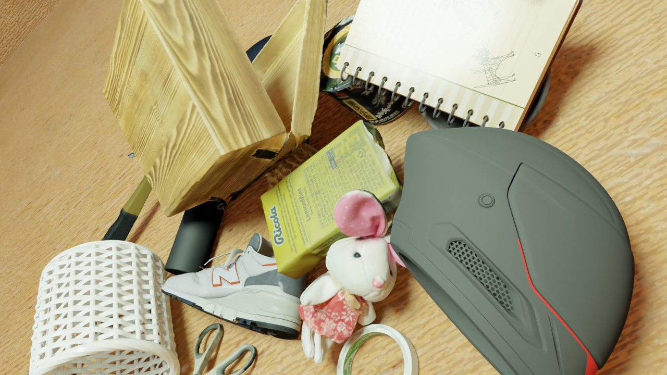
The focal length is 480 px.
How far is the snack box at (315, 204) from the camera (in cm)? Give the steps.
Edge pixels: (271, 247), (389, 159)
Real size ≈ 17.7 cm
Size in pixels = √((389 − 271)² + (247 − 159)²) = 147 px
Depth = focal length × real size / size in pixels = 480 × 17.7 / 147 = 57.8 cm
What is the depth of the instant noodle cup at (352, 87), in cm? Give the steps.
Edge pixels: (326, 32), (383, 124)
Real size ≈ 15.3 cm
Size in pixels = √((383 − 326)² + (124 − 32)²) = 108 px
Depth = focal length × real size / size in pixels = 480 × 15.3 / 108 = 68.0 cm
